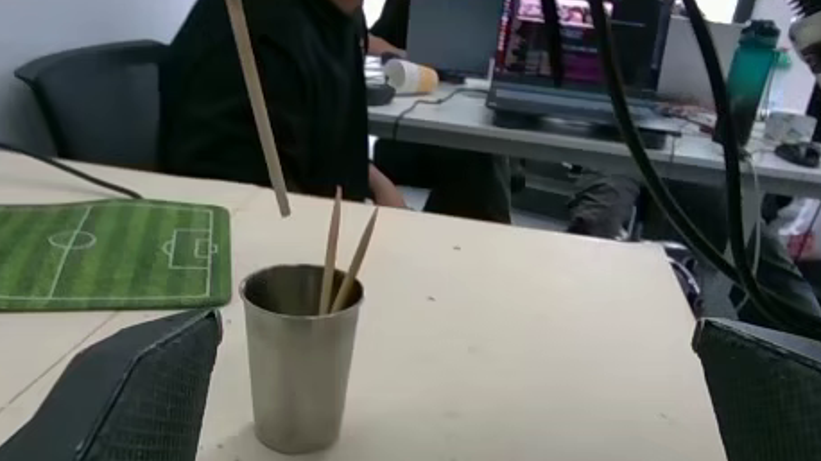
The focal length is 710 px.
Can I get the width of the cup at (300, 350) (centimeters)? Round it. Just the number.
5
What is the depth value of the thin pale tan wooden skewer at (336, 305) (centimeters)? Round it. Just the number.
37
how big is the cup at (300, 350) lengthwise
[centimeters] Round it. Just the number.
10
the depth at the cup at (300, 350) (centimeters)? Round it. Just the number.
34
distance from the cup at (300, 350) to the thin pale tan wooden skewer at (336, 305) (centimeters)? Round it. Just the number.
4
